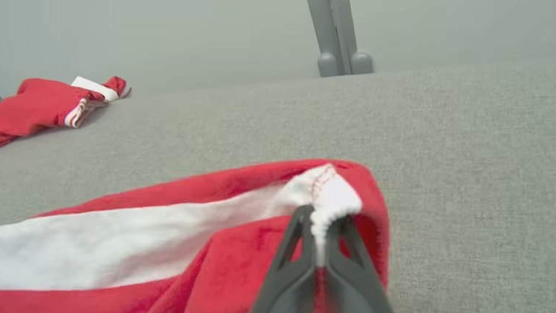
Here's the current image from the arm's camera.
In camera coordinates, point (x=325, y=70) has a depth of 741 mm.
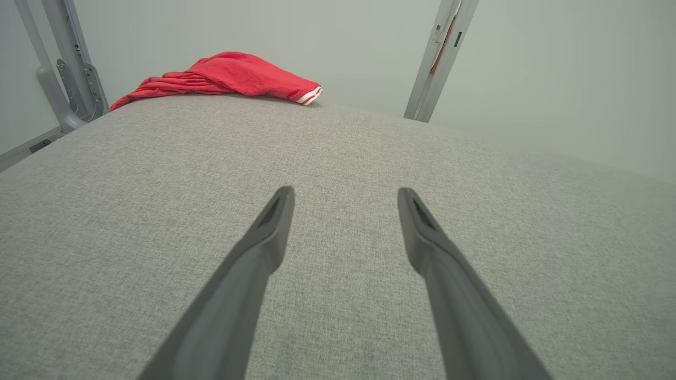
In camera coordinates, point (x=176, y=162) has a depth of 256 mm.
